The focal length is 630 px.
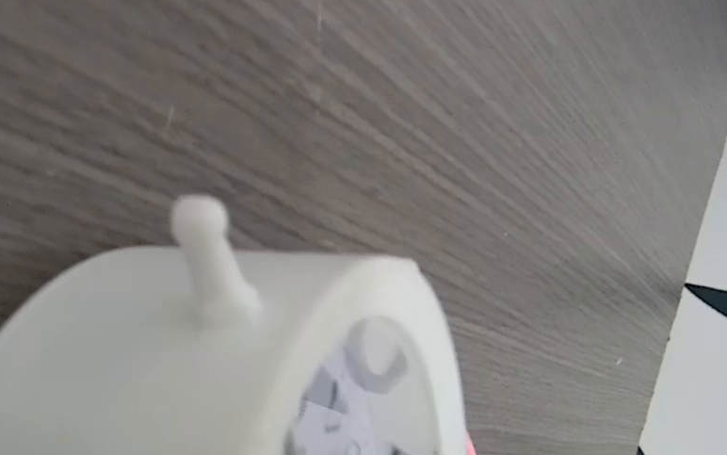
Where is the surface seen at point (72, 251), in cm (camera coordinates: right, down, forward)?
(-4.5, 0.3, 9.1)

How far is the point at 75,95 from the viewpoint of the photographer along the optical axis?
0.09 meters

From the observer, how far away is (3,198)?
8.0 cm

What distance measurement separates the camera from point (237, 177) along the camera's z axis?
118mm

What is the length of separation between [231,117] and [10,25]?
0.04 meters

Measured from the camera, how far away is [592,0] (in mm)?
249

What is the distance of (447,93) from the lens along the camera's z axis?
17.7 cm

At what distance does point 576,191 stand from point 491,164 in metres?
0.07

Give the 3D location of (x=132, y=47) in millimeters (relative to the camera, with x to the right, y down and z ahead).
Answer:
(-37, -27, 95)

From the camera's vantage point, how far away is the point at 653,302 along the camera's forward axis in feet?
1.27

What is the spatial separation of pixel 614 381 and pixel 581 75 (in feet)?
0.54

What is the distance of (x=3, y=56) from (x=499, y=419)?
0.21 meters

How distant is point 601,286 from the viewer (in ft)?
1.01

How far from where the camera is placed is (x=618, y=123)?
11.48 inches

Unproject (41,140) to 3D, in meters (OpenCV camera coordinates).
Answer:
(-0.047, -0.012, 0.084)

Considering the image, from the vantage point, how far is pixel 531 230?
236 mm

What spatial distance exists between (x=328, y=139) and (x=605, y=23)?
0.16 metres
